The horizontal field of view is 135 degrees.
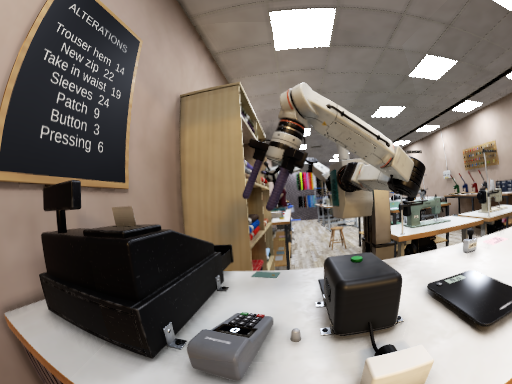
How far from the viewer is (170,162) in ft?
3.95

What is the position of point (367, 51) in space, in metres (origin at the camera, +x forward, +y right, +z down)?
(1.912, 1.292, -1.629)

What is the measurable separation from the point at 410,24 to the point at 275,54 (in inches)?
60.71

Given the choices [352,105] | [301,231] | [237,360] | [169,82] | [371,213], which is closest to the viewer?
[237,360]

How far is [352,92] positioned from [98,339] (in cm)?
379.6

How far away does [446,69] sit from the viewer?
1854 millimetres

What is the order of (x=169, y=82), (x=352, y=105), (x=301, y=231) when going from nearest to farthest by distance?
(x=169, y=82)
(x=352, y=105)
(x=301, y=231)

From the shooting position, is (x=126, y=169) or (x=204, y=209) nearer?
(x=126, y=169)

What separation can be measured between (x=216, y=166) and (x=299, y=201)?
9636 mm

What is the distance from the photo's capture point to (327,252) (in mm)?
4108

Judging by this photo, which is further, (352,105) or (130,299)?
(352,105)

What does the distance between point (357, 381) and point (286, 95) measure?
1.755 ft

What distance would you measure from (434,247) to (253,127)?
195.8cm

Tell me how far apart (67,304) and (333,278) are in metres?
0.53

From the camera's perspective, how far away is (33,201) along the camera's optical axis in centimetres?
37.9

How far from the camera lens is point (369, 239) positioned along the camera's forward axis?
43.65 inches

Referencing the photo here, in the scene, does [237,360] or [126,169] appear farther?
[126,169]

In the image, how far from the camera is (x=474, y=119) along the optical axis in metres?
3.02

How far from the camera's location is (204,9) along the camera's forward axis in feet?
4.33

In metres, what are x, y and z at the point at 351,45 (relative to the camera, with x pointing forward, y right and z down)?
(1.846, 1.052, -1.613)

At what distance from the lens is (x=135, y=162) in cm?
88.7

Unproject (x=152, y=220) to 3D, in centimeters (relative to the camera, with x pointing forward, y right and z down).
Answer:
(98.9, -51.5, 14.2)

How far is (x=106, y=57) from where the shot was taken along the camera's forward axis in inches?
24.63
